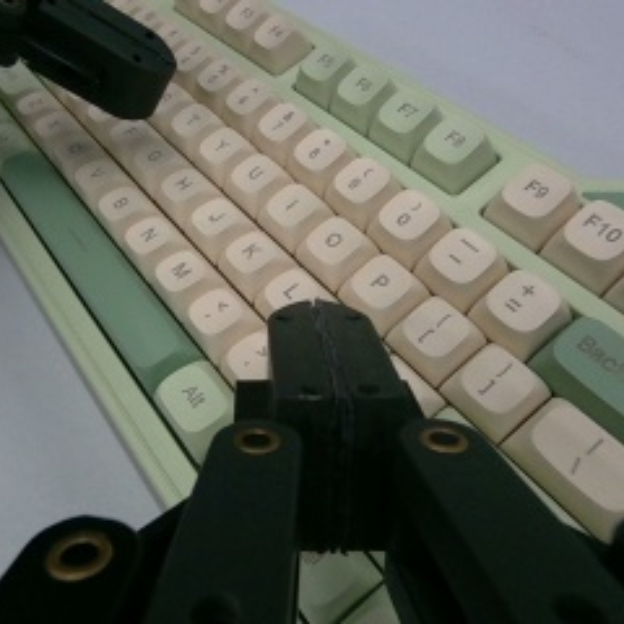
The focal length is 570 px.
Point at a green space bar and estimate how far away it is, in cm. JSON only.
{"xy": [157, 347], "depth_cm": 15.3}
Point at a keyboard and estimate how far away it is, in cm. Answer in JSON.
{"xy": [596, 326], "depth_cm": 12.6}
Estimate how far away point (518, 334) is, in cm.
13.1
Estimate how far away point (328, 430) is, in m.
0.080
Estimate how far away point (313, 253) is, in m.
0.158
